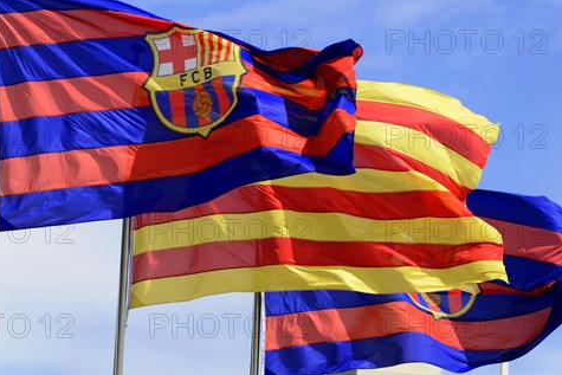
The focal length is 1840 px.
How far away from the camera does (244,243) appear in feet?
101

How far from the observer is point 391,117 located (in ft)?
107

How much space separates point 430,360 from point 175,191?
10.3m

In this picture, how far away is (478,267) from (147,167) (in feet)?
23.0

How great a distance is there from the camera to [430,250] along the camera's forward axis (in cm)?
3119

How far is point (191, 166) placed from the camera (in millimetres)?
27378

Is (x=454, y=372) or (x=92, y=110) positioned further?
(x=454, y=372)

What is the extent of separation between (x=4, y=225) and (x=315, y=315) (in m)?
10.6

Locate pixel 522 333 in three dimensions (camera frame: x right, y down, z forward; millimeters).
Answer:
(4870, 2936, 37137)

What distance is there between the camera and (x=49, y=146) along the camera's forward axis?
26.8 metres

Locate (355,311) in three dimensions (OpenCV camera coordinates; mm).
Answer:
(1434, 2390, 35383)

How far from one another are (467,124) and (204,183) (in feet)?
25.5

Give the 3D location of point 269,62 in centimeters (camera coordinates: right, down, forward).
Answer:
(-18, -195, 2858)

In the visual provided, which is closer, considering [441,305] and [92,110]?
[92,110]

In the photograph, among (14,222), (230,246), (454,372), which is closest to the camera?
(14,222)

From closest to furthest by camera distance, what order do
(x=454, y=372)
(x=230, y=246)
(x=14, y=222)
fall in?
1. (x=14, y=222)
2. (x=230, y=246)
3. (x=454, y=372)

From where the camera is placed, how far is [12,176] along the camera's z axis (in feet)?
86.6

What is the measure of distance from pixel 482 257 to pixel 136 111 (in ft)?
23.6

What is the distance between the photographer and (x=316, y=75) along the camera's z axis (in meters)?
28.6

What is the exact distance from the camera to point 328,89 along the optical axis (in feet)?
93.1

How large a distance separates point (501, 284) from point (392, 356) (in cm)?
335

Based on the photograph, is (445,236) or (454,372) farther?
(454,372)

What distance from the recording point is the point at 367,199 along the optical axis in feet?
103
